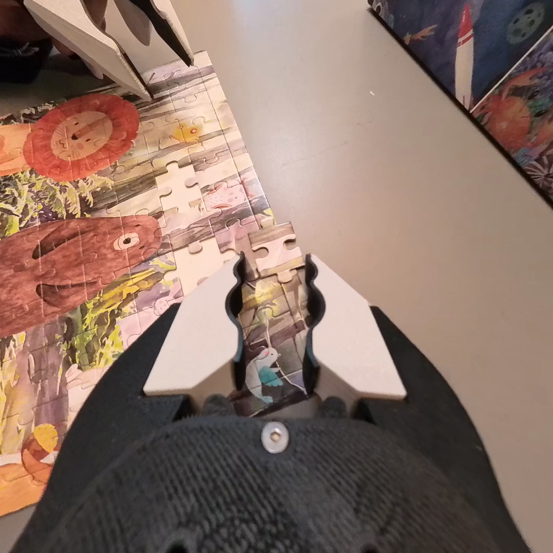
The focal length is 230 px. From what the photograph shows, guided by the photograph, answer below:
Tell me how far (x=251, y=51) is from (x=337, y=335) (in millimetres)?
266

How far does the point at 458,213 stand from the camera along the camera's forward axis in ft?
0.516

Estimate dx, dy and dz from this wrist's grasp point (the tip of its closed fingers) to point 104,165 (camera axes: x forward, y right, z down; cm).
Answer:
(3.5, -14.0, -7.5)

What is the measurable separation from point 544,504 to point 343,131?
248 mm

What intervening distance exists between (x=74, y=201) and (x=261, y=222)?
14.8cm

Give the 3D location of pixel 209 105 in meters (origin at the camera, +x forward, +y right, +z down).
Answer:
(0.198, -0.057, -0.146)

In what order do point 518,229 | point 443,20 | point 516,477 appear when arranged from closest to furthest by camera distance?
point 516,477, point 518,229, point 443,20

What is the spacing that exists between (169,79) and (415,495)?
0.985 feet

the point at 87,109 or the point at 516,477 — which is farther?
the point at 87,109

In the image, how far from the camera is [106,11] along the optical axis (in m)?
0.243

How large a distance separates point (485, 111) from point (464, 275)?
0.124 m

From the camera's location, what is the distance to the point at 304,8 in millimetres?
224

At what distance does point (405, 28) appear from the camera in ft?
0.635

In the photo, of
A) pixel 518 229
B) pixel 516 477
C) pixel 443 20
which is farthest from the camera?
pixel 443 20

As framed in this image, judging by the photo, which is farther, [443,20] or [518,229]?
[443,20]

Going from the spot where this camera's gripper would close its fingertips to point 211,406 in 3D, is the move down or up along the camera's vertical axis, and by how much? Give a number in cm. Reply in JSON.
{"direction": "down", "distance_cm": 4.7}

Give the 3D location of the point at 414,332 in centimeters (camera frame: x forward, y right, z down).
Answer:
(13.9, 8.3, 3.4)

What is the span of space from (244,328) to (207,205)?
94 millimetres

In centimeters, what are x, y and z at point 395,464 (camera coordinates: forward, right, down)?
(4.6, 2.3, 3.7)

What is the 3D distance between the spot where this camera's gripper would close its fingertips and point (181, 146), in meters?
0.124

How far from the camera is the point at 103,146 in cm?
19.3

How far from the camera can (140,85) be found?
5.89 inches

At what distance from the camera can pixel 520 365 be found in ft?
0.427

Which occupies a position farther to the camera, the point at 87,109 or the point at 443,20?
the point at 87,109

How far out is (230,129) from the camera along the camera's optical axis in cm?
19.0

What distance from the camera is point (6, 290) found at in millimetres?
163

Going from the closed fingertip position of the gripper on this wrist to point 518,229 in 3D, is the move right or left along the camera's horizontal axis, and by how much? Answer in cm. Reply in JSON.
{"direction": "right", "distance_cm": 15.8}
